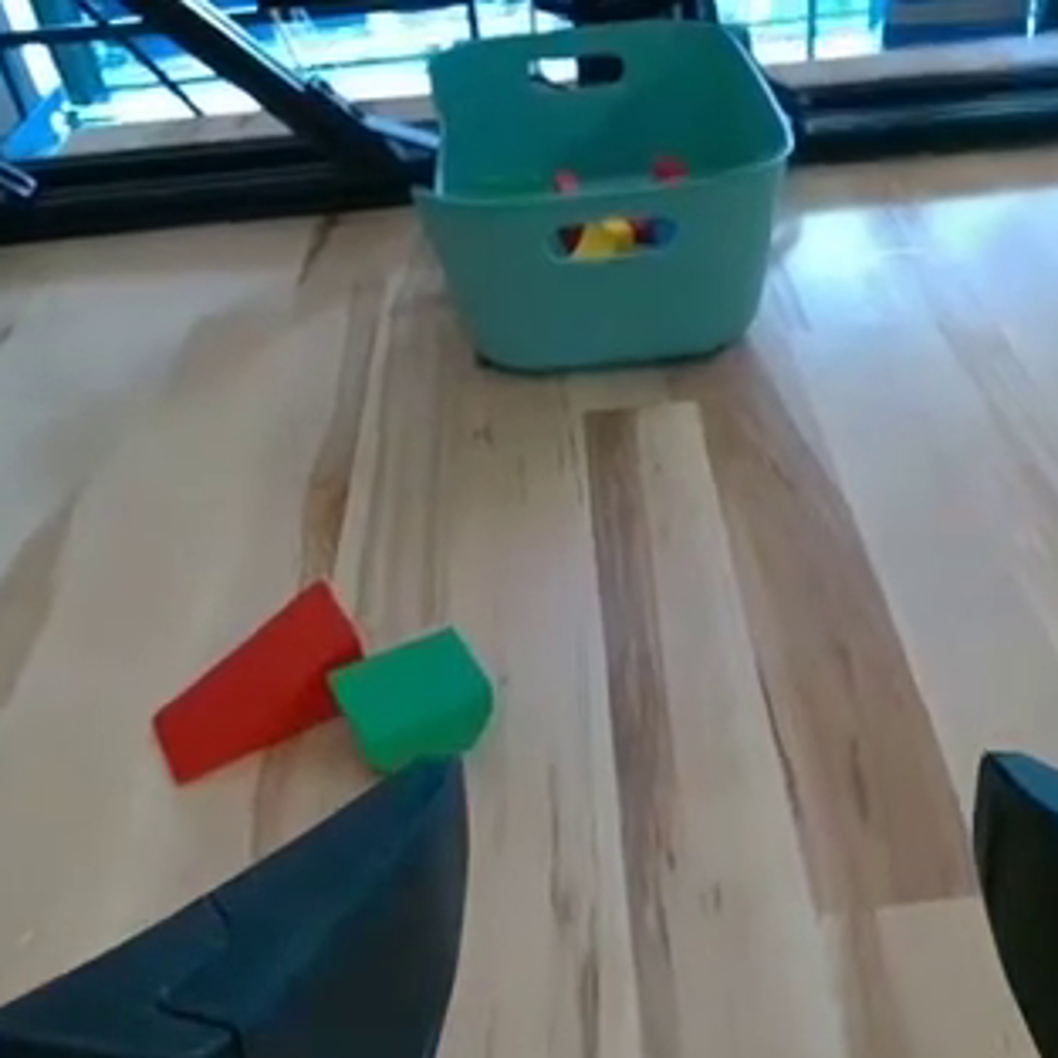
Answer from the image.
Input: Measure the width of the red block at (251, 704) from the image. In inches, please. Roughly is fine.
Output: The estimated width of the red block at (251, 704) is 1 in.
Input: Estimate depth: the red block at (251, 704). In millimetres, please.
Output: The red block at (251, 704) is at a depth of 311 mm.
